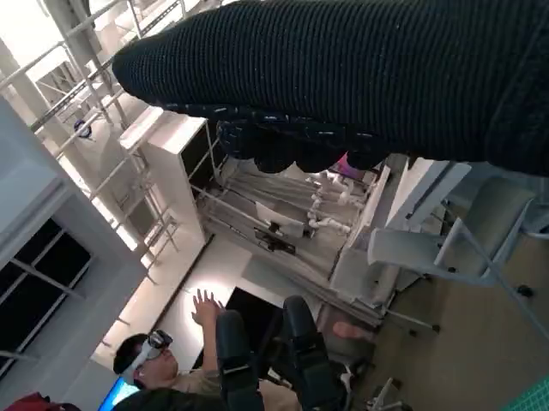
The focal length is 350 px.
Pixel (x=408, y=94): more than 4 cm from the lens or not?
(A) No
(B) Yes
Answer: B
What's the depth to the glove at (x=343, y=77)?
(A) 6.7 cm
(B) 11.7 cm
Answer: A
How far is it from the glove at (x=343, y=77) over to pixel (x=408, y=94)?
Answer: 1.3 cm
How far is pixel (x=371, y=121) from where the picture was taken?
(A) 11.0 cm
(B) 6.8 cm
Answer: B
What's the distance between pixel (x=291, y=62) and pixel (x=227, y=45)?
Answer: 1.5 cm
